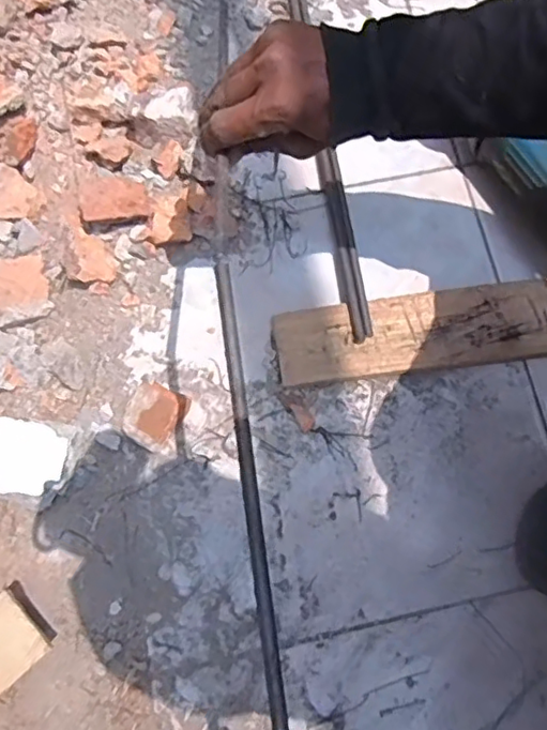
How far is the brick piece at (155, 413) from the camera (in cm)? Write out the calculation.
Edges: (167, 388), (139, 445)
True size ≈ 5.5 cm
Size in the image = sqrt((167 - 139)^2 + (445 - 388)^2) = 64 px
Focal length ≈ 650 px
Distance from the camera = focal length * true size / size in the image = 650 * 5.5 / 64 = 55.9 cm
